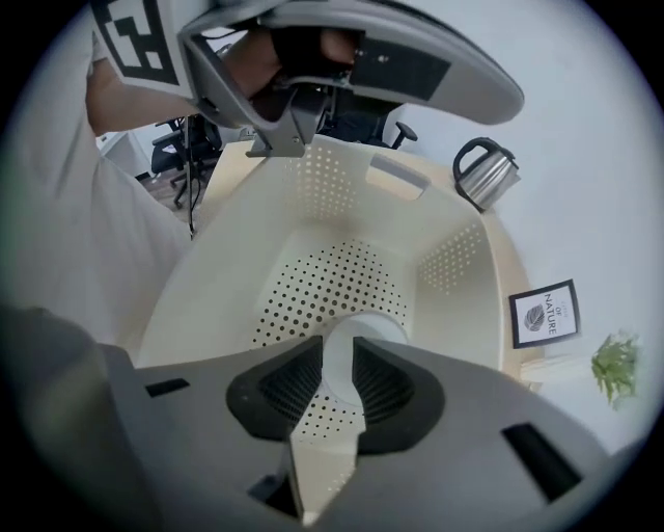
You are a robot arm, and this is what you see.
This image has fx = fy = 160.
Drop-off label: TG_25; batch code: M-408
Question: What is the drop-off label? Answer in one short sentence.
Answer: The drop-off label is TG_25.

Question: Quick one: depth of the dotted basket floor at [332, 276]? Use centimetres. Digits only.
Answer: 24.1

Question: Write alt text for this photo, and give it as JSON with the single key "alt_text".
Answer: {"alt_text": "Wrist-camera view of black gripper fingers over a cream perforated basket, with a kettle, a framed sign and a green plant nearby."}

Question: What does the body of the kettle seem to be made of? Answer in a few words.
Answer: Shiny metal, probably steel

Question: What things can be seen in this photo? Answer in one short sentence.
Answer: There is a cream basket with holes, a kettle, a framed sign, a green plant, office chairs, part of a person and gripper parts.

